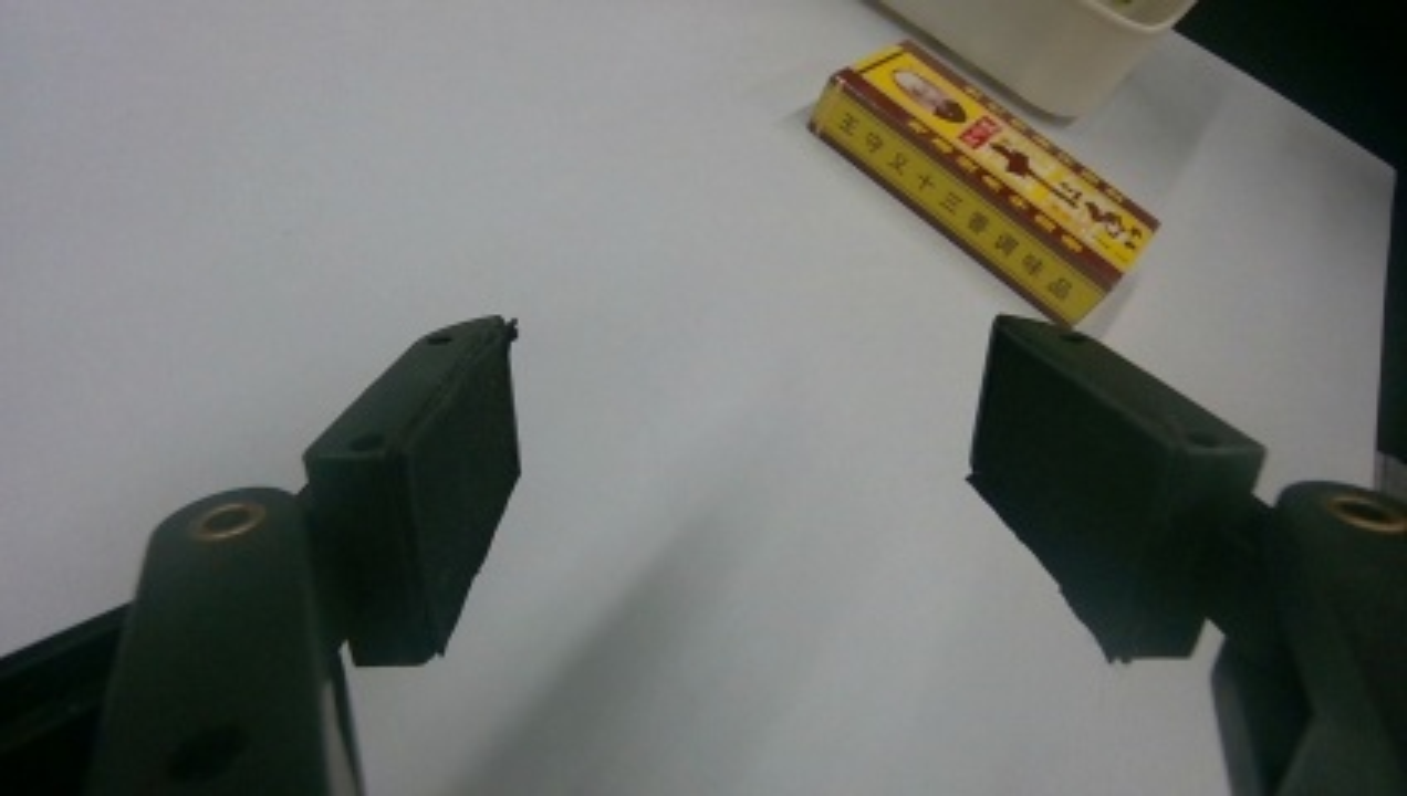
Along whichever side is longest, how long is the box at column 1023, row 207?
11.7 cm

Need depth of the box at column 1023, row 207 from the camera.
23.9 cm

